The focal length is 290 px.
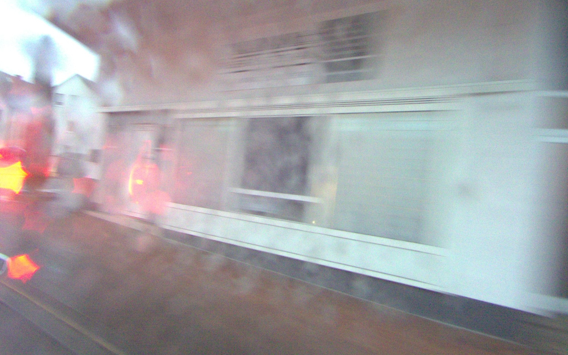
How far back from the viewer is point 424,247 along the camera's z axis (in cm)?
364

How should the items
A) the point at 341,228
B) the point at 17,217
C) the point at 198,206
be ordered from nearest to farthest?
the point at 341,228 < the point at 198,206 < the point at 17,217

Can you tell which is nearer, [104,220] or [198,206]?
[198,206]

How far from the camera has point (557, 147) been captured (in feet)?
10.6

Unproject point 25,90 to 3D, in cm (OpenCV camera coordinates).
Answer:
(-715, -253, 804)

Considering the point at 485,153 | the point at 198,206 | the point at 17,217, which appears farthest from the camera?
the point at 17,217

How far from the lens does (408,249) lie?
3.73m

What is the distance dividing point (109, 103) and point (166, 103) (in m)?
2.16

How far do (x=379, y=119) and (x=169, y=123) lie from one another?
4.33m

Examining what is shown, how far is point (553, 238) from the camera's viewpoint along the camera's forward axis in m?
3.22

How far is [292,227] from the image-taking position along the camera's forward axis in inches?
179

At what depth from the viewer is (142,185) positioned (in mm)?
6617

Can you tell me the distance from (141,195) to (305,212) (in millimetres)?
4123

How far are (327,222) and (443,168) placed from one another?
1670 mm

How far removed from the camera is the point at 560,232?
3156 mm

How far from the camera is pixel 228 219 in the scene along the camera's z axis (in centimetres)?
510

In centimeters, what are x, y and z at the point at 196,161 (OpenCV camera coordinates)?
(-170, -44, 561)

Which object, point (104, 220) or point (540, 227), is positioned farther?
point (104, 220)

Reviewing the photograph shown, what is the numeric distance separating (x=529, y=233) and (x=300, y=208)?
2818mm

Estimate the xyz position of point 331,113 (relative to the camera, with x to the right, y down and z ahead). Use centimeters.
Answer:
(69, -103, 435)

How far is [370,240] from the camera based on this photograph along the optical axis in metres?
3.95

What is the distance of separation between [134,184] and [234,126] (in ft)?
10.5
